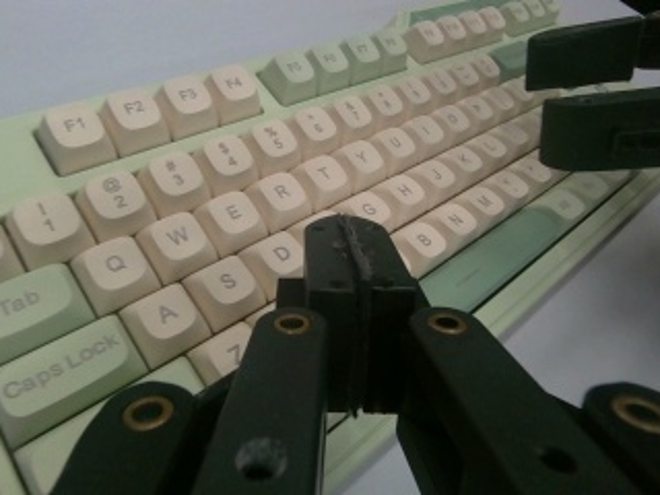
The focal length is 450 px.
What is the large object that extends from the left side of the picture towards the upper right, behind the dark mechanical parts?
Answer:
It is a computer keyboard.
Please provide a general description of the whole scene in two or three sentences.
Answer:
A computer keyboard with cream and green keys in a pale green case rests on a light-coloured surface. The dark parts of a gripper, some with brass-coloured rings, occupy the lower foreground and partly obscure the keys. Further dark parts are visible at the upper right edge.
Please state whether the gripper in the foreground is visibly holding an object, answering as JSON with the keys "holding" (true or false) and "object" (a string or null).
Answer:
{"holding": false, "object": null}
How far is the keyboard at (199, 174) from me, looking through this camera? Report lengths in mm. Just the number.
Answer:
134
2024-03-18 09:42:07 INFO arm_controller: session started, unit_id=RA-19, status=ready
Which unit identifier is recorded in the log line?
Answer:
The recorded unit identifier is RA-19.
